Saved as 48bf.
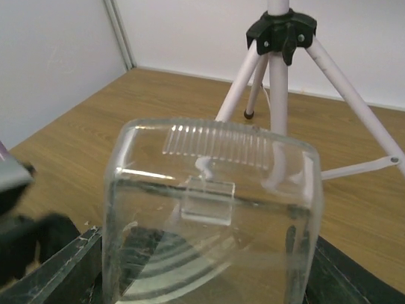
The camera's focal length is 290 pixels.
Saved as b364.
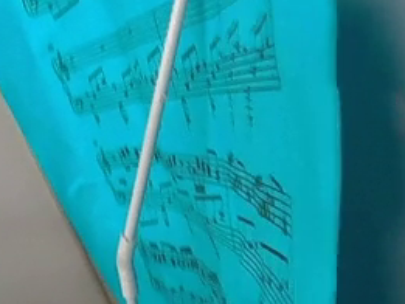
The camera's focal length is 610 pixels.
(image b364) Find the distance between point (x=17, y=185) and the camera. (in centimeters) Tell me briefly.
The z-distance from the camera to point (x=17, y=185) is 71.9 cm.
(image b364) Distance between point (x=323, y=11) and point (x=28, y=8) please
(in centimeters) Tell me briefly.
The direct distance between point (x=323, y=11) and point (x=28, y=8) works out to 17.2 cm.
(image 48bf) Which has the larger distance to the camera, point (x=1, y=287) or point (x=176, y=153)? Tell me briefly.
Seen from the camera, of point (x=1, y=287) and point (x=176, y=153) the further one is point (x=1, y=287).
